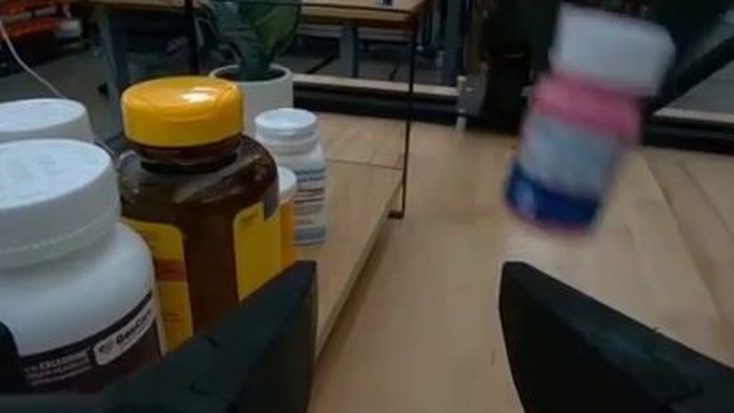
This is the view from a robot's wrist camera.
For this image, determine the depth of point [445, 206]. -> 549 millimetres
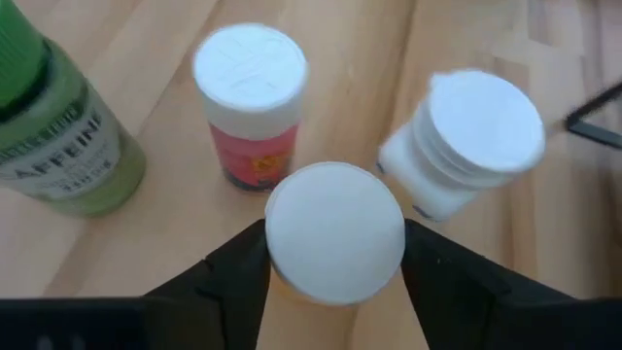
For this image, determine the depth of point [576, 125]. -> 211 millimetres
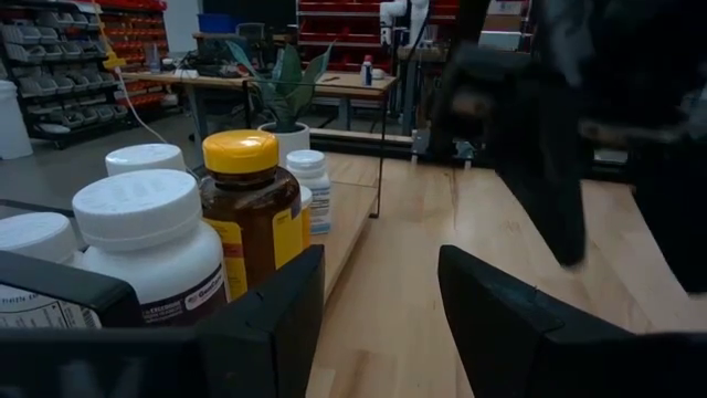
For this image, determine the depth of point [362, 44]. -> 3880 millimetres
